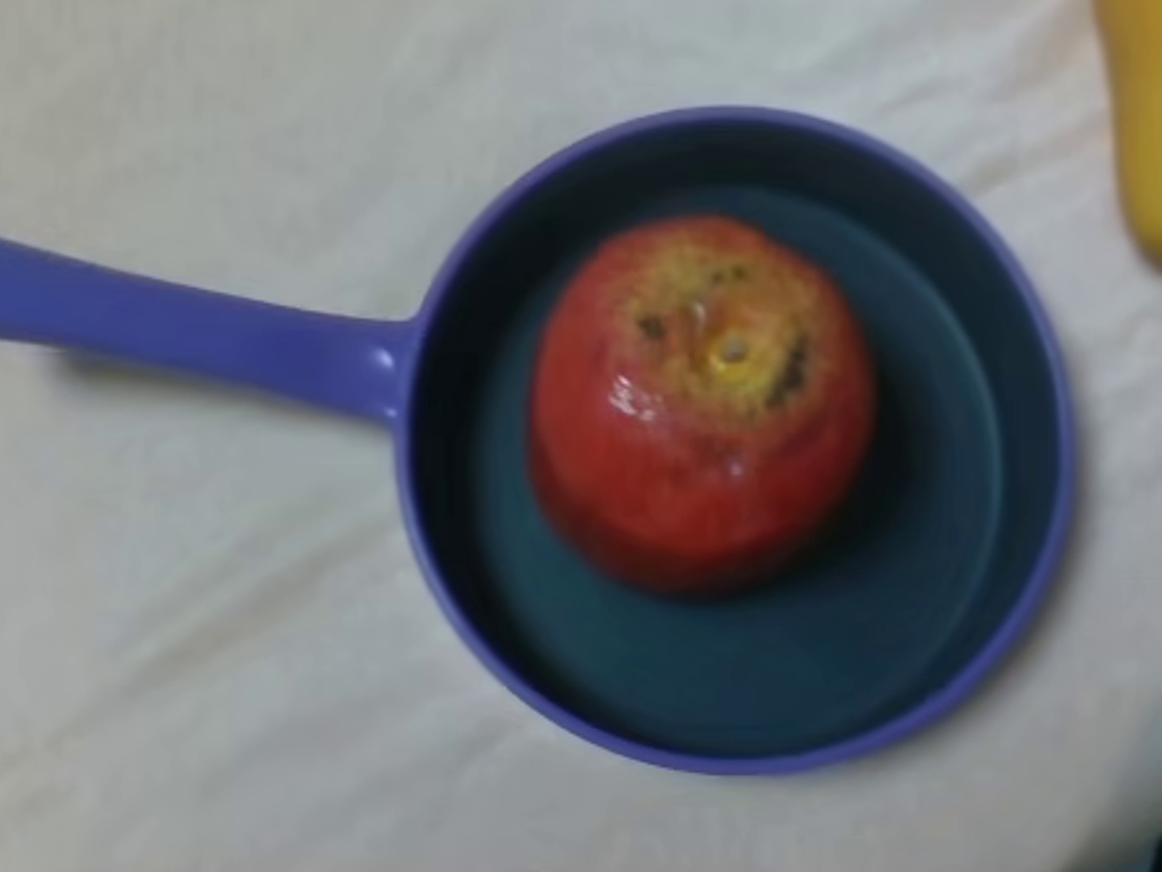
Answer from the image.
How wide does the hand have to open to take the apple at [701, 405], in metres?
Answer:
Around 0.067 metres
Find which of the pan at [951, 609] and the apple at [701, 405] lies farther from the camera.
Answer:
The pan
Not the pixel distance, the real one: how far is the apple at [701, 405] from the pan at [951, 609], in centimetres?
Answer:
Around 9.2 centimetres
